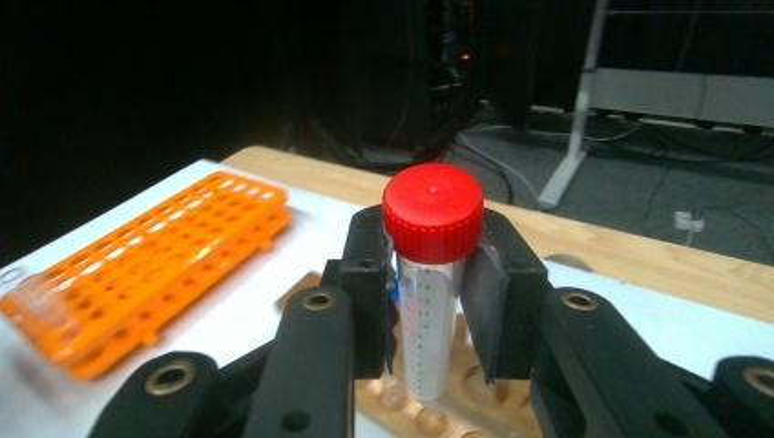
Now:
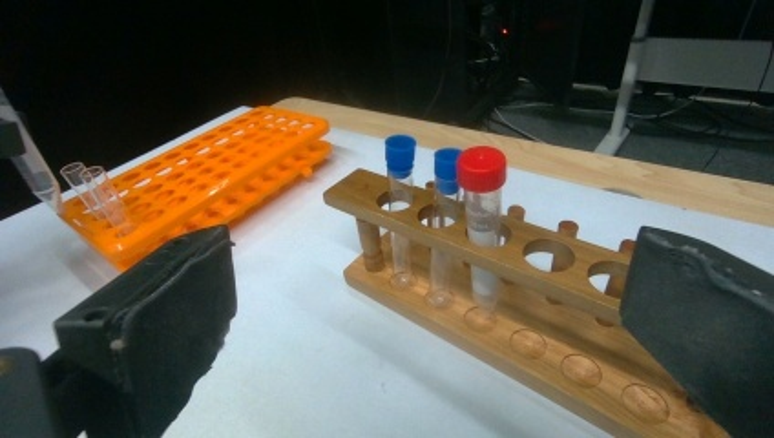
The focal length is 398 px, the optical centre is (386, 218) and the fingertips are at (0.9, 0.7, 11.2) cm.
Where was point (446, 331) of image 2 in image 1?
[399, 434]
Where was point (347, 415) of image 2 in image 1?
out of view
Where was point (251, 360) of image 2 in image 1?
out of view
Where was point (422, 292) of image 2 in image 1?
[376, 391]
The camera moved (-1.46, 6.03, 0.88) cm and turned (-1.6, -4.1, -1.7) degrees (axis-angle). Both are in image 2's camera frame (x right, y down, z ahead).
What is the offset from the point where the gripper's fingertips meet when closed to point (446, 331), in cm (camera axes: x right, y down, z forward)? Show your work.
Match in image 1: (399, 434)
Lens distortion: small
Without the rotation = (399, 434) rotated by (1.6, 4.1, 1.7) degrees = (421, 421)
Parallax in y = 421 − 331 = 90 px
Pixels from centre = 421 − 218 = 203 px
Depth = (focal length × move down − pixels from centre × move ahead) ÷ parallax = (398 × 6.03 − 203 × 0.88) ÷ 90 = (2399.94 − 178.64) ÷ 90 = 2221.3 ÷ 90 = 24.7 cm
Right of the camera = (x − centre x) × depth ÷ focal length = (446 − 386) × 24.7 ÷ 398 = 3.7 cm
Down from the camera = (y − centre y) × depth ÷ focal length = (331 − 218) × 24.7 ÷ 398 = 7.0 cm
From the fingertips = (right, down, depth) − fingertips = (3.7, 7.0, 24.7) − (0.9, 0.7, 11.2) = (2.8, 6.3, 13.5) cm
Between the fingers? no
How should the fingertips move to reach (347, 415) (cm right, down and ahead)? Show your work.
Match in image 1: out of view, so can't triangulate
Depth ≈ 22.2 cm
Right of the camera = (x − centre x) × depth ÷ focal length = (347 − 386) × 22.2 ÷ 398 = -2.2 cm
Down from the camera = (y − centre y) × depth ÷ focal length = (415 − 218) × 22.2 ÷ 398 = 11.0 cm
From the fingertips = (right, down, depth) − fingertips = (-2.2, 11.0, 22.2) − (0.9, 0.7, 11.2) = (-3.1, 10.3, 11.0) cm
Between the fingers? no
